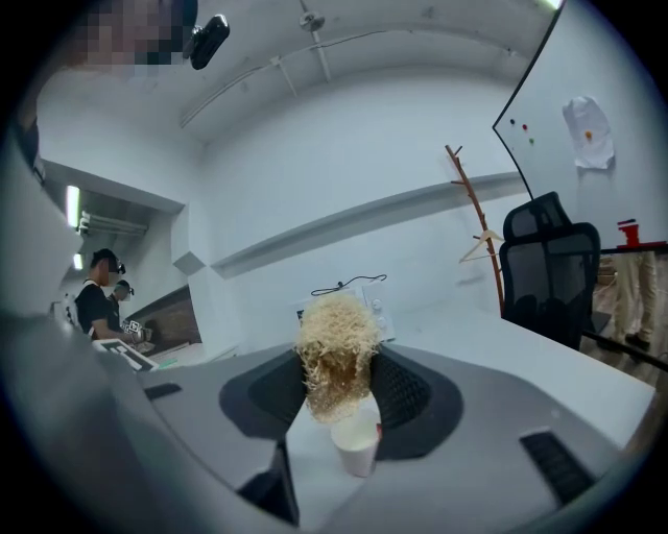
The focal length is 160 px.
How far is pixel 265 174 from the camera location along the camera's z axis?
112.9 centimetres

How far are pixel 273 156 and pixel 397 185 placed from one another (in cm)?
102.3

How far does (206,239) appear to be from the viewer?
4.024ft

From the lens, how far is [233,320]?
1.270m

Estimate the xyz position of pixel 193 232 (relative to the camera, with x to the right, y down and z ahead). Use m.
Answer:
(-1.319, -0.286, 1.120)

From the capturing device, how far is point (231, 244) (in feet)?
3.833

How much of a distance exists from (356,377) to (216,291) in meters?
1.600

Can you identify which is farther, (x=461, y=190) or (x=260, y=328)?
(x=260, y=328)

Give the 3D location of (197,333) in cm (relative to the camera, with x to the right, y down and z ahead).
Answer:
(-171.0, 85.1, 144.0)

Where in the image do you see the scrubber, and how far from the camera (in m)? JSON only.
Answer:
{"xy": [337, 355], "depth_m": 0.087}

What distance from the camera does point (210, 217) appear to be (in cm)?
124.4

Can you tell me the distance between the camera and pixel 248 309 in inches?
49.89

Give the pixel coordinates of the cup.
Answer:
(354, 446)

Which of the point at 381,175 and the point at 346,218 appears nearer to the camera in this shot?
the point at 381,175

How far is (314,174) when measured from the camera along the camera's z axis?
1.041 meters

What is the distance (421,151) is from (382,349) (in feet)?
4.226

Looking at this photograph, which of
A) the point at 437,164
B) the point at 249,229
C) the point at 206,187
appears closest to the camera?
the point at 437,164

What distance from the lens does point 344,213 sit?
103.5 centimetres

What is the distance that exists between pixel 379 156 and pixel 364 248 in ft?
2.163
